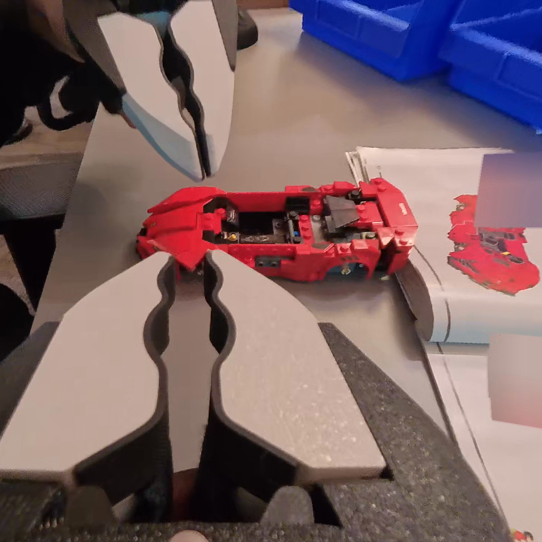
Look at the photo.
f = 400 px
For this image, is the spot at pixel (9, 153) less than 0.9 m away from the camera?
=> No
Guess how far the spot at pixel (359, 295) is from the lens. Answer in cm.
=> I'd say 25.7 cm.
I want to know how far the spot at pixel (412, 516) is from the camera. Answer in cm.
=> Roughly 6.2 cm from the viewpoint.
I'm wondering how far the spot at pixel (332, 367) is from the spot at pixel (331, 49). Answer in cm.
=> They're about 51.4 cm apart.
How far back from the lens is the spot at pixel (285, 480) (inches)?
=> 2.6 in or so.
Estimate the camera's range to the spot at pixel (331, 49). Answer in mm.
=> It's about 510 mm away.
